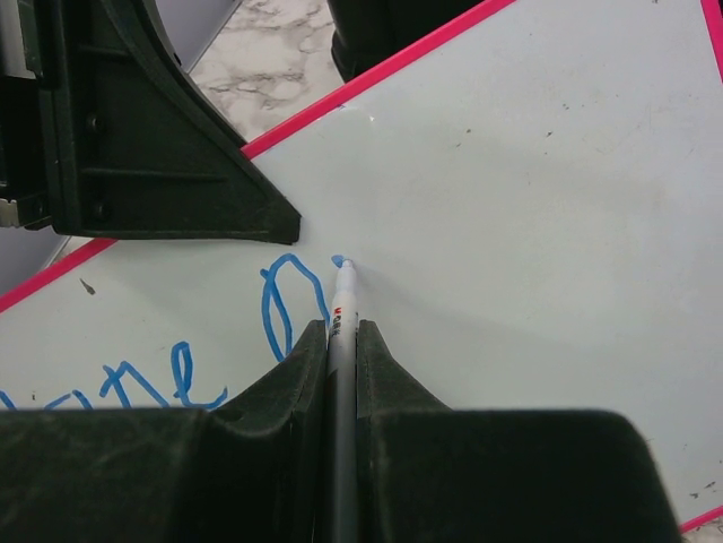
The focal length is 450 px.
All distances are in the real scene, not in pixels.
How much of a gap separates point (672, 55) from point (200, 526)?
230 millimetres

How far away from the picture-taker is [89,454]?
31 mm

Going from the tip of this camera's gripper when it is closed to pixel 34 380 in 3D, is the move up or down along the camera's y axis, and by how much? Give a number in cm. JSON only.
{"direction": "down", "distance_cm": 2.8}

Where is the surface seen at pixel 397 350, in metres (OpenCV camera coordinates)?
(0.015, 0.035, 0.205)

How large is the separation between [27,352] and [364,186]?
0.542ft

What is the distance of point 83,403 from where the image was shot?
201mm

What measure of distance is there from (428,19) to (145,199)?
203 mm

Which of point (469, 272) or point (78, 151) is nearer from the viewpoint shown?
point (78, 151)

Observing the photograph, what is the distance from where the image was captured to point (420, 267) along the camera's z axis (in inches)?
7.74

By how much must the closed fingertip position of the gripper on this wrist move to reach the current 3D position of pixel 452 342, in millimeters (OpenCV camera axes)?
(47, 12, 57)

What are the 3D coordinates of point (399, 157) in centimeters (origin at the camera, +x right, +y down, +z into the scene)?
(1.4, -4.8, 18.4)

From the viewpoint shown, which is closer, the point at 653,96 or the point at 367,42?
the point at 653,96

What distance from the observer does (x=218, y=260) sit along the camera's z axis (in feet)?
0.62

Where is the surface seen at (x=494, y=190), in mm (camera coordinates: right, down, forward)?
(56, -36, 190)

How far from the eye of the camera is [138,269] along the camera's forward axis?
18.7 cm

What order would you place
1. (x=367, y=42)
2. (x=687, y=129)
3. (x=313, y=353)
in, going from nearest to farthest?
1. (x=313, y=353)
2. (x=687, y=129)
3. (x=367, y=42)

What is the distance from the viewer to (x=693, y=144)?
0.19 metres

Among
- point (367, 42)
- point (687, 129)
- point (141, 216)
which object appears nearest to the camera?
point (141, 216)

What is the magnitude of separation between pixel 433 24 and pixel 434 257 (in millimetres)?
163

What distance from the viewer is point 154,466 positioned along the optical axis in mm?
31

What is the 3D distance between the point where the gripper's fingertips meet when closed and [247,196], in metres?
0.07

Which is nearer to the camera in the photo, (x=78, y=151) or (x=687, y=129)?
(x=78, y=151)

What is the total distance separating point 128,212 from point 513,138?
156 mm

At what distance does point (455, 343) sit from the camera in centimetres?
20.6

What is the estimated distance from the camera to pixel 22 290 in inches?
7.31

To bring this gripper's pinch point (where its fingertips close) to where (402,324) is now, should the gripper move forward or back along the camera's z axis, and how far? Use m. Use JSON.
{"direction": "forward", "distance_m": 0.053}
